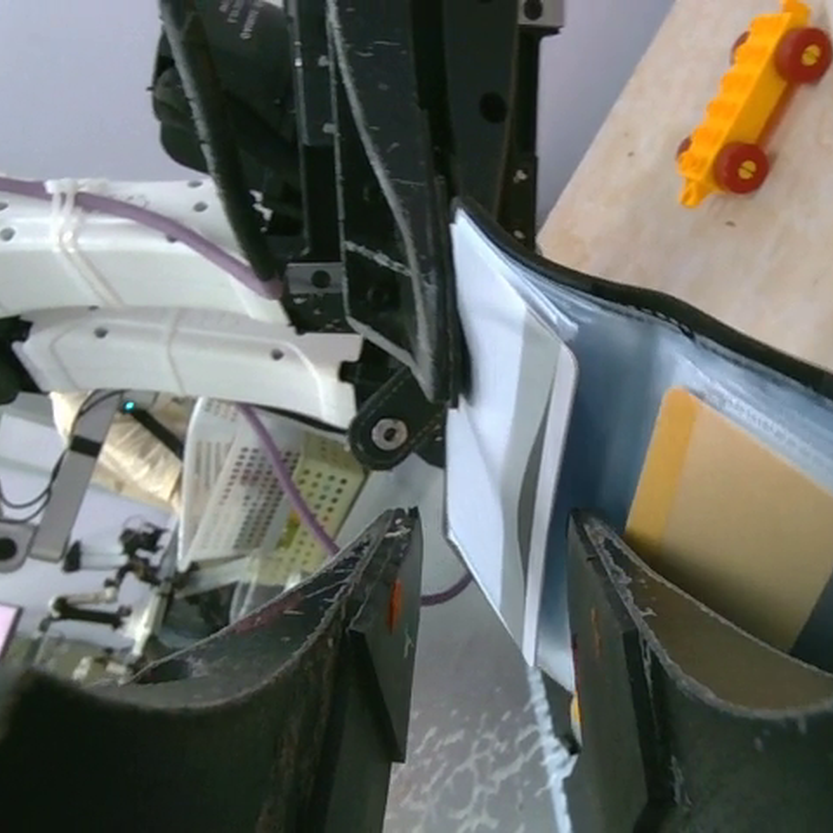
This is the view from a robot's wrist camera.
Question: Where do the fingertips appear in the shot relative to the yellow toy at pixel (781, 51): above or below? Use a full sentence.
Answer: In the shot, the fingertips are below the yellow toy at pixel (781, 51).

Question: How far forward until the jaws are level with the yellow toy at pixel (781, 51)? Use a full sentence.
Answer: Moving straight along its axis, the tool tip reaches the level of the yellow toy at pixel (781, 51) after 32.4 centimeters.

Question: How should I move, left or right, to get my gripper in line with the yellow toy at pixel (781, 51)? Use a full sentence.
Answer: Relative to the end effector, the yellow toy at pixel (781, 51) falls on the right.

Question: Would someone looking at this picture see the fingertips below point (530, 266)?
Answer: Yes.

